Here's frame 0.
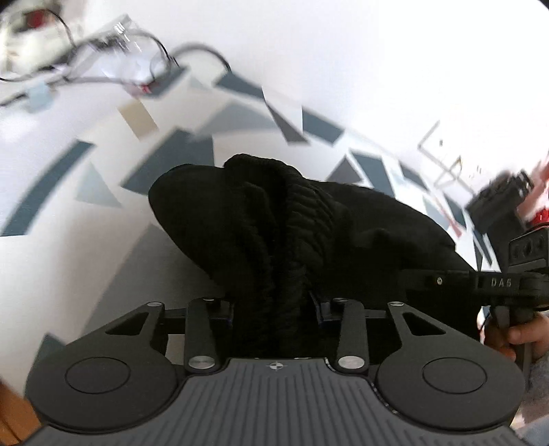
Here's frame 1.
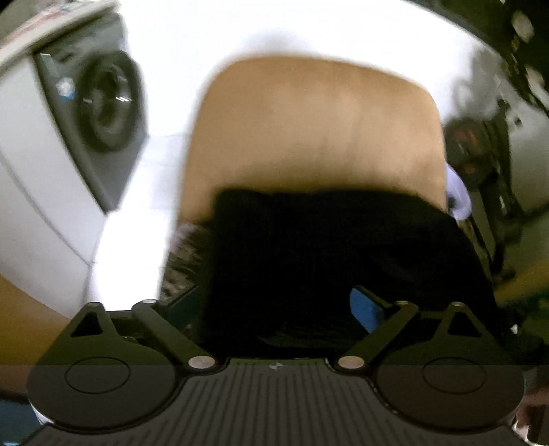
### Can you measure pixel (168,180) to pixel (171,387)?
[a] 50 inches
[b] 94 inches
a

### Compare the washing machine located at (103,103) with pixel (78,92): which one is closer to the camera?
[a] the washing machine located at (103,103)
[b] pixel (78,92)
b

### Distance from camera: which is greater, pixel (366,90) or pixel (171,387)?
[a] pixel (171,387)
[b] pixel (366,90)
b

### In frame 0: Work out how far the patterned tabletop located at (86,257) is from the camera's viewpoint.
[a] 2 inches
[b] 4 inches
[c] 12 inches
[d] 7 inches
d

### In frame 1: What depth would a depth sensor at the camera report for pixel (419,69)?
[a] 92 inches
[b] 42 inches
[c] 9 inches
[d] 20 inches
b

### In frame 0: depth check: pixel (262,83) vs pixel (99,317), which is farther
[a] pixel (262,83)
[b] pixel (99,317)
a

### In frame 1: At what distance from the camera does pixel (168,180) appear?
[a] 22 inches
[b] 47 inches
b

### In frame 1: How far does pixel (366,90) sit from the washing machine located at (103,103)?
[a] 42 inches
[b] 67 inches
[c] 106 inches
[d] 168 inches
a

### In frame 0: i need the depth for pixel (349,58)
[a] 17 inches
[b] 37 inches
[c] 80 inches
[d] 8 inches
a

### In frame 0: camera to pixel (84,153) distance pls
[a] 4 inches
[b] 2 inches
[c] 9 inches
c

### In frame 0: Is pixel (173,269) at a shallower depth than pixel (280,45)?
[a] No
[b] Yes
b

